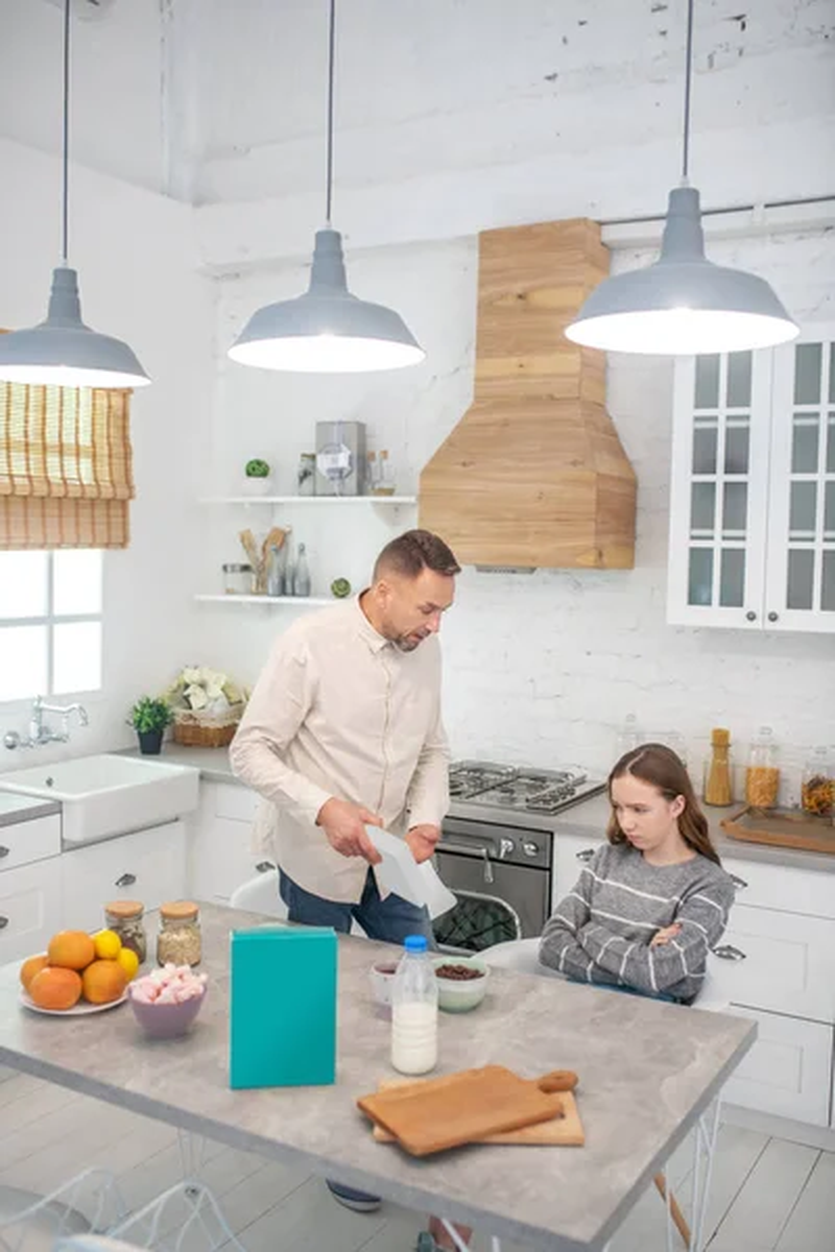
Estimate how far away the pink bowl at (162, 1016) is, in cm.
235.2
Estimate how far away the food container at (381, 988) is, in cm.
255.3
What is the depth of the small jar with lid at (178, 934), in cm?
271.3
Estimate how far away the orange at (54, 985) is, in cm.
245.9
